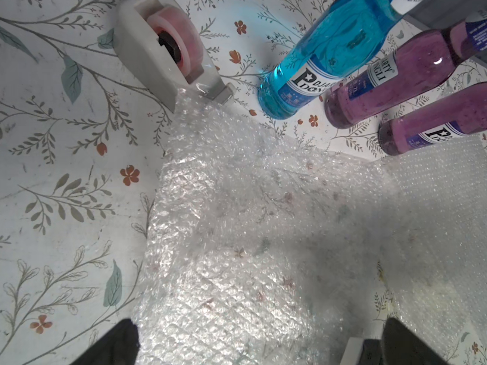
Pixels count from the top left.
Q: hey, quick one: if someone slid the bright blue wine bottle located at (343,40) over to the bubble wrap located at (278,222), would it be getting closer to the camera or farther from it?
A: Farther
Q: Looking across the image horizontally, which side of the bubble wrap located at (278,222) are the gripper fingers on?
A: Left
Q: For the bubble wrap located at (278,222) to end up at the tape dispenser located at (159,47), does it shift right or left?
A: Left
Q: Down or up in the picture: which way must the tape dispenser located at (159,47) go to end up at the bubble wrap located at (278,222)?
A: Down
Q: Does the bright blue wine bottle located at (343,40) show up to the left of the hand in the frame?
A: Nope
